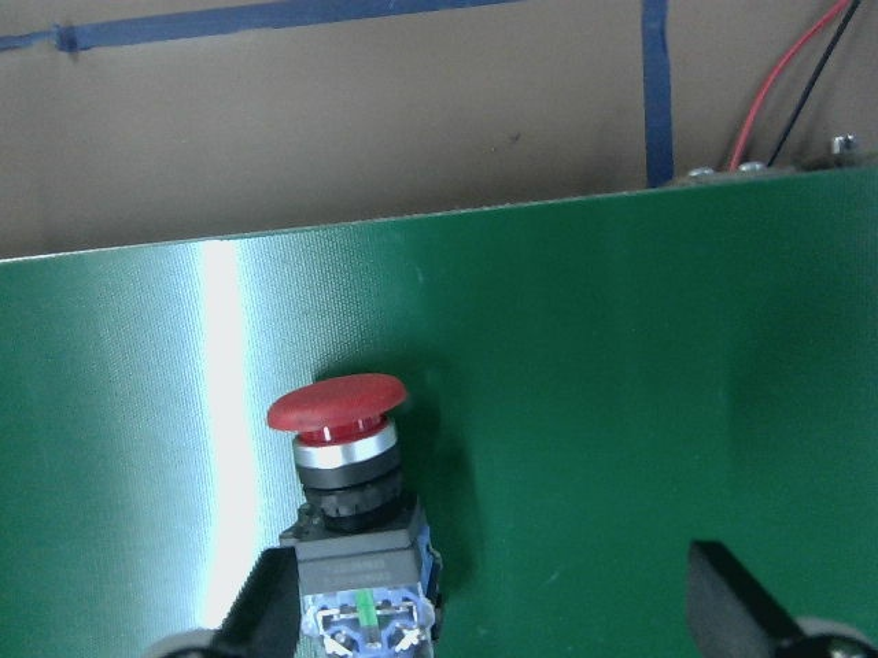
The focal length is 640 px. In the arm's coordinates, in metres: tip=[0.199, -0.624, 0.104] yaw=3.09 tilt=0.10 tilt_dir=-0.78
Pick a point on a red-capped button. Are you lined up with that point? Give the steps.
Red-capped button: at (336, 410)
Spot straight below the gripper: (489, 510)
Offset right in the picture ≈ -0.041 m
Offset up in the picture ≈ 0.036 m
Picture right, in the arm's axes = (cos(yaw), sin(yaw)) = (cos(3.09), sin(3.09)) = (-0.999, 0.052)
Picture up, in the arm's axes = (-sin(yaw), cos(yaw)) = (-0.052, -0.999)
Move = offset right × picture right + offset up × picture up = -0.041 × (-0.999, 0.052) + 0.036 × (-0.052, -0.999) = (0.039, -0.038) m
Target = tip + move = (0.199, -0.624) + (0.039, -0.038) = (0.238, -0.662) m
Distance to move = √(0.039² + (-0.038)²) = 0.054 m
Lined up (within 0.02 m)? 0.054 ≥ 0.02, so no
